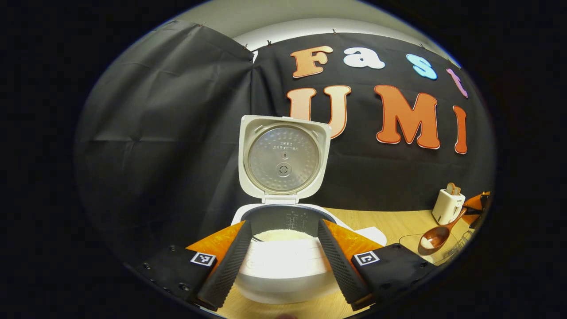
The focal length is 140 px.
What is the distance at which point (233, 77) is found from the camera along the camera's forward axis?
0.767 metres

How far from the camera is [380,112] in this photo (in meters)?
0.492

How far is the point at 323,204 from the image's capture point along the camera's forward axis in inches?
27.90

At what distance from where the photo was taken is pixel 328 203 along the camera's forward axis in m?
0.693

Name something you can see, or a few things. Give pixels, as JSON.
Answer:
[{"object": "white rice cooker", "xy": [283, 274]}, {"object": "clear rice container", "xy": [409, 241]}, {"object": "toaster", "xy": [448, 206]}, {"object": "wooden spoon", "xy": [436, 237]}]

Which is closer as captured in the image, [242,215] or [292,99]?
[242,215]

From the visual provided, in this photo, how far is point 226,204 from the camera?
0.705 metres

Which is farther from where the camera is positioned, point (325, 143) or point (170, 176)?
point (170, 176)

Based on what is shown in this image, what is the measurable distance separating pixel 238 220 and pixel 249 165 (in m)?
0.166

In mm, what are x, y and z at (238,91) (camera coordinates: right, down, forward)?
(-297, -531, 811)

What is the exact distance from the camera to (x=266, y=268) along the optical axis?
0.317 ft

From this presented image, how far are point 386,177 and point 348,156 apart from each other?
229 millimetres

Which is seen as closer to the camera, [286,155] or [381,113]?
[286,155]

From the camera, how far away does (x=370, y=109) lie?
51.5cm

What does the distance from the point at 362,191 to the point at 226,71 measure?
1.138 metres

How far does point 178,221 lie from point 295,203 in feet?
1.854

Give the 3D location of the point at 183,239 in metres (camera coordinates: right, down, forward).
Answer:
(-0.496, 0.441, 0.475)

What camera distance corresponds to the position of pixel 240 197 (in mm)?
778
